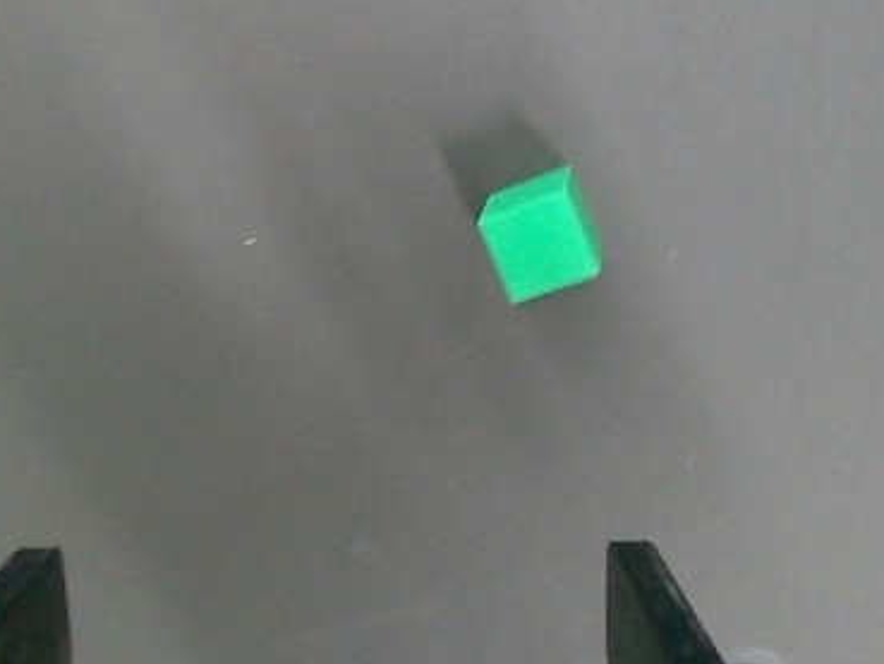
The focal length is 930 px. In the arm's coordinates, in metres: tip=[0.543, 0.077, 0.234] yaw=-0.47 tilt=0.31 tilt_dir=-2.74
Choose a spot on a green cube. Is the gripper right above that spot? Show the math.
Green cube: pixel (537, 226)
Where the gripper would land: (480, 245)
Error right in the picture ≈ 0.021 m
Error up in the picture ≈ 0.009 m
Picture right, in the arm's axes = (cos(yaw), sin(yaw)) = (cos(-0.47), sin(-0.47)) = (0.892, -0.453)
Picture up, in the arm's axes = (-sin(yaw), cos(yaw)) = (0.453, 0.892)
Move = error right · picture right + error up · picture up = 0.021 · (0.892, -0.453) + 0.009 · (0.453, 0.892) = (0.023, -0.001) m
Goal = tip + move = (0.543, 0.077) + (0.023, -0.001) = (0.566, 0.076) m
Distance to move = √(0.023² + (-0.001)²) = 0.023 m
Lined up (within 0.02 m)? 0.023 ≥ 0.02, so no
